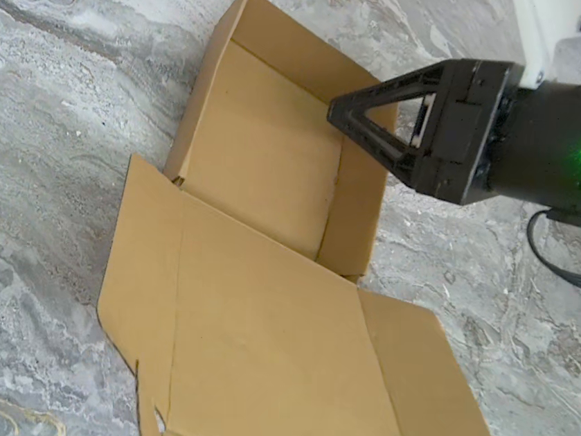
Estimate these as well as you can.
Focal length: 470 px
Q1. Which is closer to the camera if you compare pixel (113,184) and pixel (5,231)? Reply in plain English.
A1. Closer: pixel (5,231)

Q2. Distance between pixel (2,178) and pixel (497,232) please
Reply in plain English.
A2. Estimated: 463 mm.

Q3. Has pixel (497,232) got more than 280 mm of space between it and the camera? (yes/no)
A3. Yes.

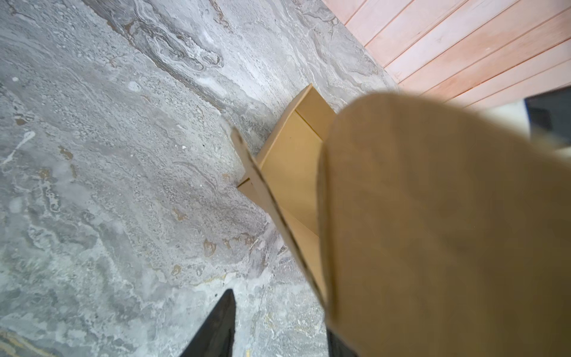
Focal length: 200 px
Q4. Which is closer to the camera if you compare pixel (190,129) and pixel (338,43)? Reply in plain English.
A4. Closer: pixel (190,129)

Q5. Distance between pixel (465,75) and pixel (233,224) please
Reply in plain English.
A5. Estimated: 628 mm.

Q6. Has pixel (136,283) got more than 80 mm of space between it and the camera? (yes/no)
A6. Yes.

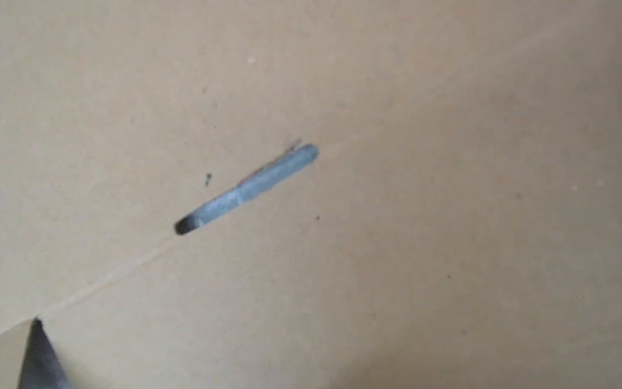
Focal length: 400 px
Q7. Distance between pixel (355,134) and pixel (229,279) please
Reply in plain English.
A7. Estimated: 44 mm.

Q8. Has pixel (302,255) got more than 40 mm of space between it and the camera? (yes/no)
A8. Yes.

